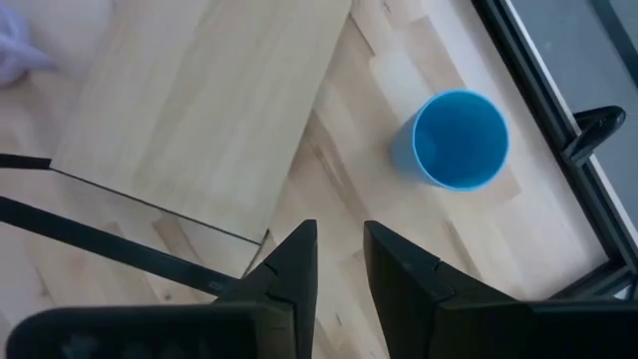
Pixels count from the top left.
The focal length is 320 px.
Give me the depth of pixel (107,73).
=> It's 28.5 cm away.
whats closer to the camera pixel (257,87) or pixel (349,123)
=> The nearer one is pixel (257,87).
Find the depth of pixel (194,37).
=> The camera is 29.2 cm from pixel (194,37).
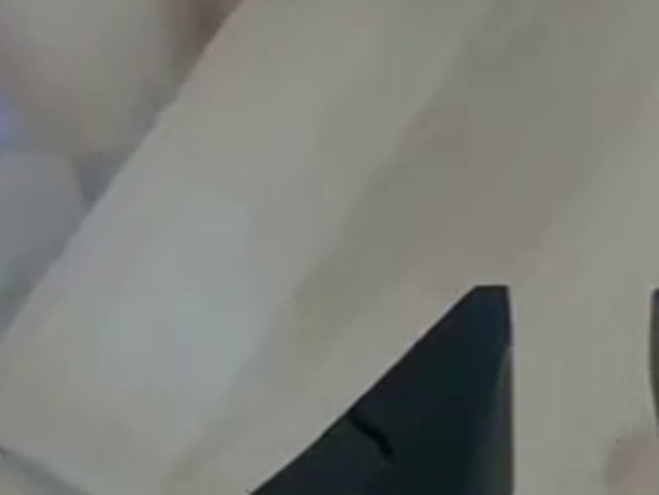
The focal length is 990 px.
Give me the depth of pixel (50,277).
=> It's 34.6 cm away.
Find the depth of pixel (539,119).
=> The camera is 34.4 cm from pixel (539,119).
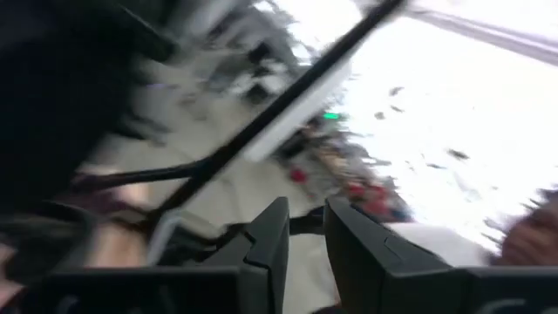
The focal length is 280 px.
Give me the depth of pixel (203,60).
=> It's 456.5 cm away.
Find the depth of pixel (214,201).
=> The camera is 284.8 cm from pixel (214,201).
